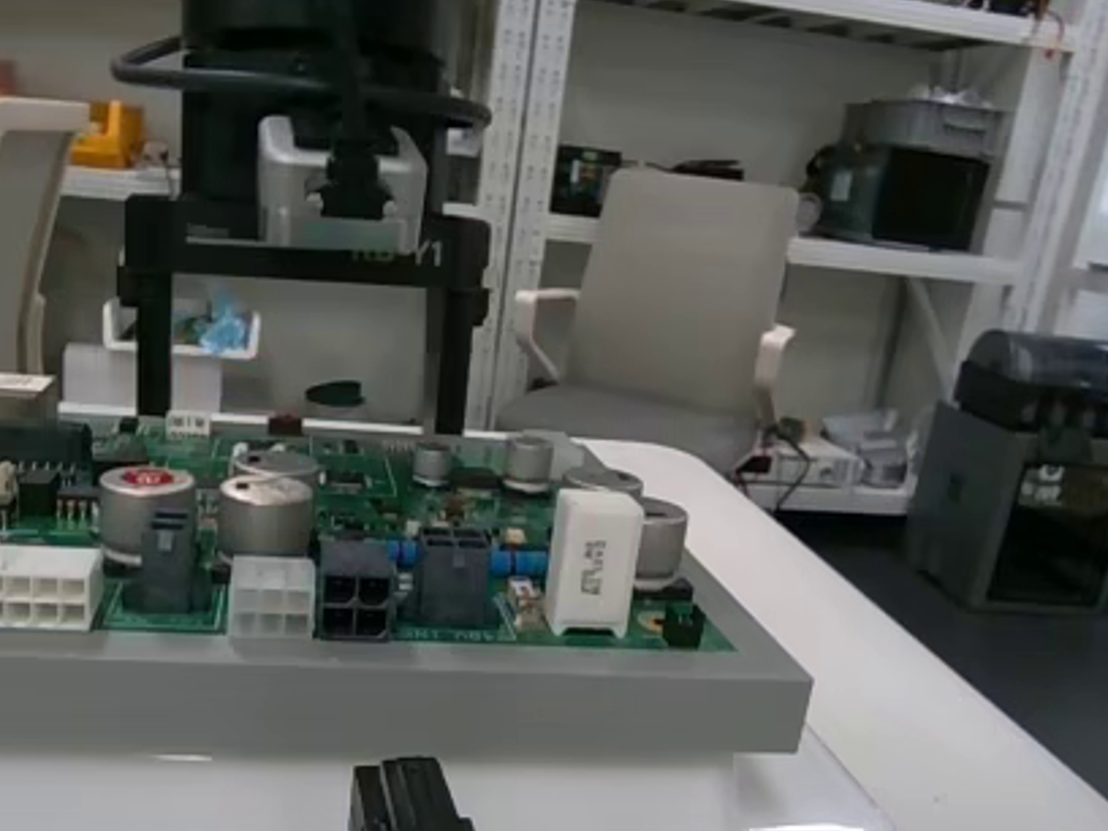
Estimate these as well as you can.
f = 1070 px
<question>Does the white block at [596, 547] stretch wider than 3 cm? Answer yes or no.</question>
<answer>no</answer>
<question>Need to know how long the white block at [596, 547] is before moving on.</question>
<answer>roughly 2.5 cm</answer>
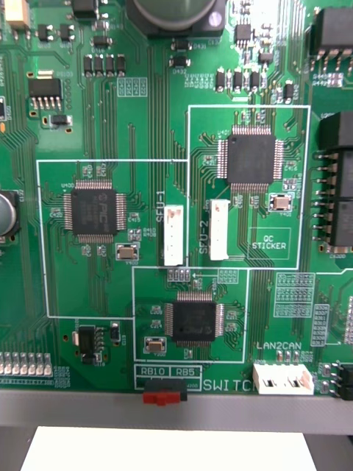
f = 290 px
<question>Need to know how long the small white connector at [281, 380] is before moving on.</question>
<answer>roughly 1.3 cm</answer>
